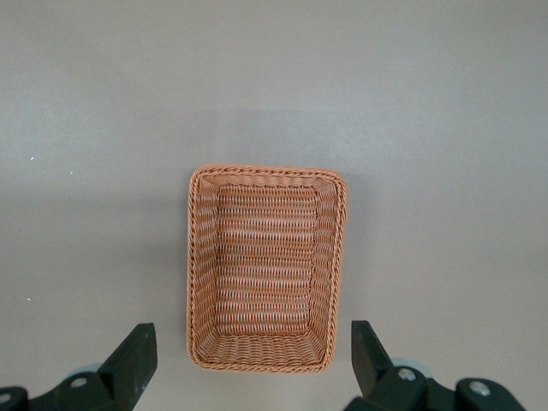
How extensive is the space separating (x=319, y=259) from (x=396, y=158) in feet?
0.696

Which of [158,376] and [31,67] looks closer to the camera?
[31,67]

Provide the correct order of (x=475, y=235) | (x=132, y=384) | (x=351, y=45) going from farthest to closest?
1. (x=475, y=235)
2. (x=351, y=45)
3. (x=132, y=384)

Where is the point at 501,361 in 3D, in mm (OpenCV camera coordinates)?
(415, 286, 605)

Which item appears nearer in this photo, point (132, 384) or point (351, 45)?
point (132, 384)

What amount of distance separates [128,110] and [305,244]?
370mm

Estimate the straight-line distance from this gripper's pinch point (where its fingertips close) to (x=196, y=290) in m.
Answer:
0.399

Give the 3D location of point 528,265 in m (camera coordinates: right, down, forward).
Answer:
(0.446, 0.104, 0.580)

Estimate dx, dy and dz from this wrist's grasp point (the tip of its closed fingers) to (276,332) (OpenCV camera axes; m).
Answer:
(0.012, 0.168, 0.434)

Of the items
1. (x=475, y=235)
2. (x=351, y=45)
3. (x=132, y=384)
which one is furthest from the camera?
(x=475, y=235)

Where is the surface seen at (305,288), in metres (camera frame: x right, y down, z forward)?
(0.051, 0.145, 0.584)

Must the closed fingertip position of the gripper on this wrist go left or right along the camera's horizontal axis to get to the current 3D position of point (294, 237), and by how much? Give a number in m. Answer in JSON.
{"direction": "right", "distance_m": 0.042}

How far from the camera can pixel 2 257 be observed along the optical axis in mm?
574

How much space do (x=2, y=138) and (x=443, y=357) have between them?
0.864 m

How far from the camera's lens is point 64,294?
1.919 ft

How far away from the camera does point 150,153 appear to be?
55.5 centimetres

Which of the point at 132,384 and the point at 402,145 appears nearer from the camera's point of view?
the point at 132,384

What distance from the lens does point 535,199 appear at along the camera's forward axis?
1.850 ft

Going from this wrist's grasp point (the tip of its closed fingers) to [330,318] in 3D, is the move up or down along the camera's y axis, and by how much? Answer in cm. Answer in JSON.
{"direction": "down", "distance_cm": 12.4}

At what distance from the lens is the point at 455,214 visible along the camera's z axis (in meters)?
0.568

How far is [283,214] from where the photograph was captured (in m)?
0.563

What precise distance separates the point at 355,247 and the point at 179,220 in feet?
1.011

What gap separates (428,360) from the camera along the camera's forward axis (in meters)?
0.605

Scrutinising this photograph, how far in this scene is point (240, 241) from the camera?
57.0 cm

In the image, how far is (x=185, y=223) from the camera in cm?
56.9

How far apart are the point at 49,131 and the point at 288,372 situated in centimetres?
56.7

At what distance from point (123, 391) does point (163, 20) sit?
22.17 inches
